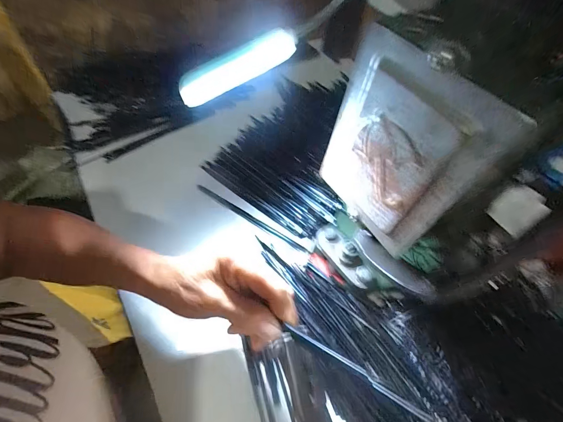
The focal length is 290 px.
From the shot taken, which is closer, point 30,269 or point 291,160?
point 30,269

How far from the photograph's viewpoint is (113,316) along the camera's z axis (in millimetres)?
565

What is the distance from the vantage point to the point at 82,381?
0.216 meters

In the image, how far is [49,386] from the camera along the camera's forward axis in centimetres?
19.1

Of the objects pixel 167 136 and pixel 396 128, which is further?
pixel 167 136

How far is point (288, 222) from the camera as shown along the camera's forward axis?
385 millimetres

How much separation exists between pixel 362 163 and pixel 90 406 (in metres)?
0.263

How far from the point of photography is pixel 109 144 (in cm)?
43.7

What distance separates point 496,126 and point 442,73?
0.107 feet

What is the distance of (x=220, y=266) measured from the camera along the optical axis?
0.196m

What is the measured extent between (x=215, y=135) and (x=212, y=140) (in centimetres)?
1.0

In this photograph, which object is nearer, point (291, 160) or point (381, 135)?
point (381, 135)

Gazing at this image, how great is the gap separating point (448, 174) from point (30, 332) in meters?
0.289

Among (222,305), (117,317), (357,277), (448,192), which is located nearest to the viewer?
(448,192)

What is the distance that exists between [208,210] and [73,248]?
0.169 metres

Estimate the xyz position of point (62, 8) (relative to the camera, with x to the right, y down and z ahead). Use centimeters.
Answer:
(-34.4, -31.8, 45.0)

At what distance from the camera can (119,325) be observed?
1.889ft

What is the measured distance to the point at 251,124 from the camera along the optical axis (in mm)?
477

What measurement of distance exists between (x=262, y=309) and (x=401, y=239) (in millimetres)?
107

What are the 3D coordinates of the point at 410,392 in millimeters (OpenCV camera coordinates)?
(129, 181, 286)

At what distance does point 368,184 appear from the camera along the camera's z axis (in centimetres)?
19.2

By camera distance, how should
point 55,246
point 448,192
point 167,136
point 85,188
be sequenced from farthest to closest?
point 167,136 > point 85,188 > point 55,246 > point 448,192

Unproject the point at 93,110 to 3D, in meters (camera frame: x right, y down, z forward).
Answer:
(-0.313, -0.167, 0.476)
